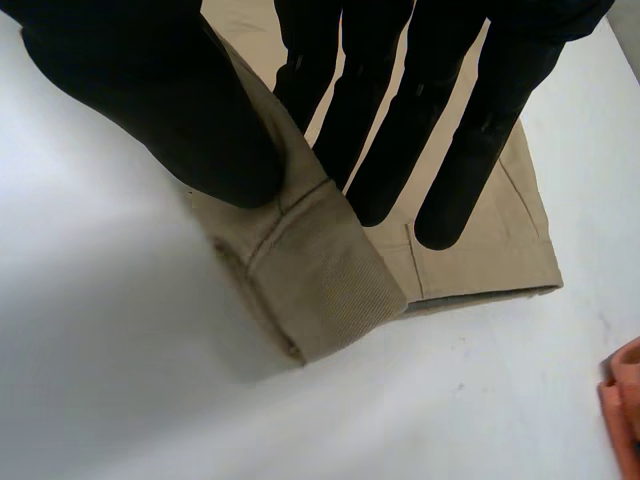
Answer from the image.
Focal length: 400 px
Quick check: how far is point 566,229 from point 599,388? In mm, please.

~152 millimeters

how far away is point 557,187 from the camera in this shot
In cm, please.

~41.4 centimeters

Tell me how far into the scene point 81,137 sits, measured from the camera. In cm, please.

~20.5 centimeters

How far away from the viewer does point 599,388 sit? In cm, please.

~34.7 centimeters

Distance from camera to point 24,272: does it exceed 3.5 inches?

yes

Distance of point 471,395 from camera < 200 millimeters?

no

